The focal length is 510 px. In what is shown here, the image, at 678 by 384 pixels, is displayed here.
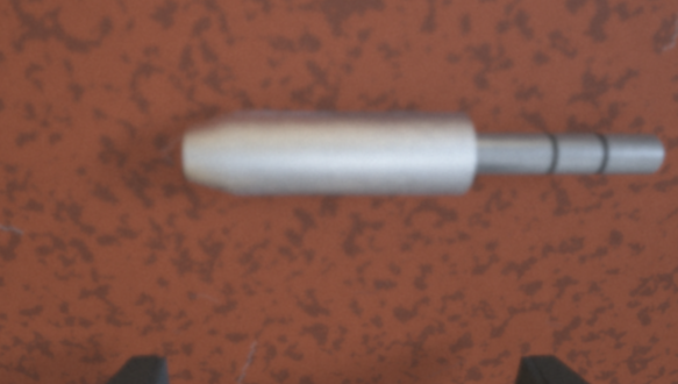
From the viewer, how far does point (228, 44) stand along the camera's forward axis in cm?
7.4

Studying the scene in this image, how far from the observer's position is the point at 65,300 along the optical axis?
0.091 meters

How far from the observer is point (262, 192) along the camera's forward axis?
7.4cm

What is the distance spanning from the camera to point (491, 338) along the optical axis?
0.104 meters

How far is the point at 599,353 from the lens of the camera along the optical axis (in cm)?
10.9

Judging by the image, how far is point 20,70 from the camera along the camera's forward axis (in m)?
0.072

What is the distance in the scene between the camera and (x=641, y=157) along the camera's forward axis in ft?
0.259

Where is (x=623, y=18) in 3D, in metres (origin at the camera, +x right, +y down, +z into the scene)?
(0.042, -0.026, 0.079)

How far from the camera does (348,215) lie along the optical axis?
3.50 inches

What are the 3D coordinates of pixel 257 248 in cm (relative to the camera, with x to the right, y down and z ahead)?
(-1.5, 1.0, 9.0)
